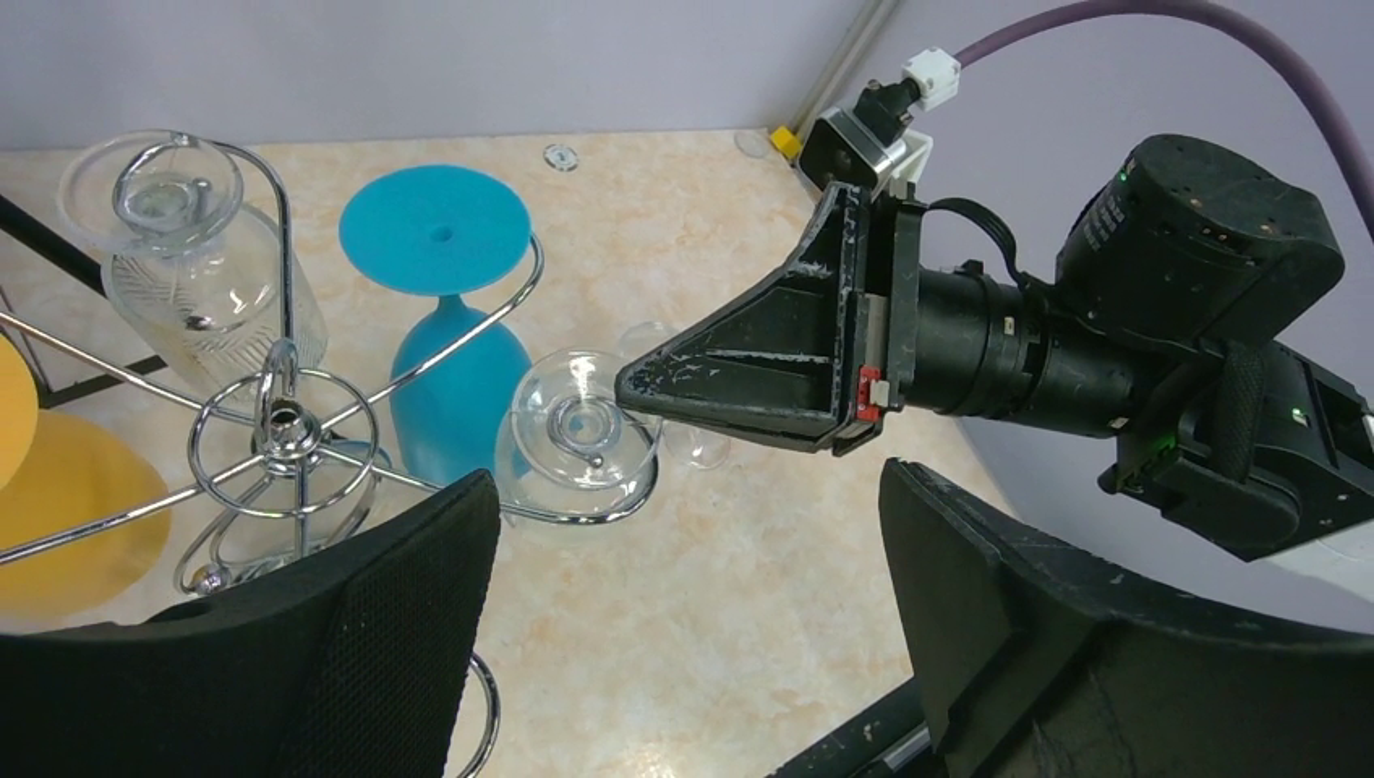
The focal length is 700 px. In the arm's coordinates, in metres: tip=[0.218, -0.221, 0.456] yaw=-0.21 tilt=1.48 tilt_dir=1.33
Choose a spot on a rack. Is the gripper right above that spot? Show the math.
Rack: pixel (279, 428)
Spot straight below the gripper: (454, 746)
Error right in the image ≈ -0.103 m
Error up in the image ≈ 0.049 m
Image right, in the arm's axes = (cos(yaw), sin(yaw)) = (cos(-0.21), sin(-0.21)) = (0.978, -0.208)
Image up, in the arm's axes = (-sin(yaw), cos(yaw)) = (0.208, 0.978)
Move = error right × image right + error up × image up = -0.103 × (0.978, -0.208) + 0.049 × (0.208, 0.978) = (-0.091, 0.069) m
New position = tip + move = (0.218, -0.221) + (-0.091, 0.069) = (0.127, -0.152) m
Distance to move = √((-0.091)² + 0.069²) = 0.114 m
Lined up (within 0.02 m)? 0.114 ≥ 0.02, so no
